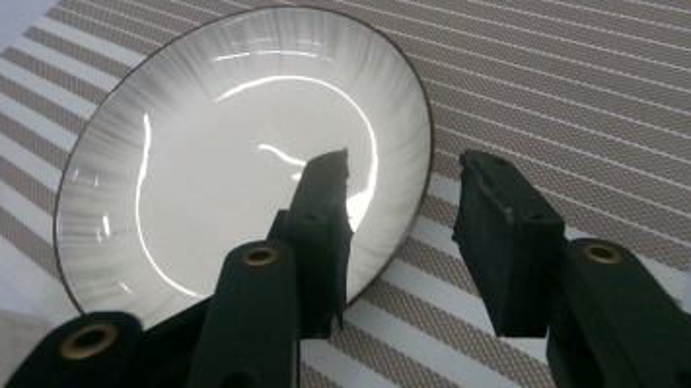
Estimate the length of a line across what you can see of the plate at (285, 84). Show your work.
Actual span ≈ 18.1 cm
Edge pixels: (61, 187), (431, 137)
Span in pixels = √((431 - 61)² + (187 - 137)²) = 373 px
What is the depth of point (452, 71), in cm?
23.4
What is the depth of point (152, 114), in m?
0.24
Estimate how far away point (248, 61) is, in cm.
24.9
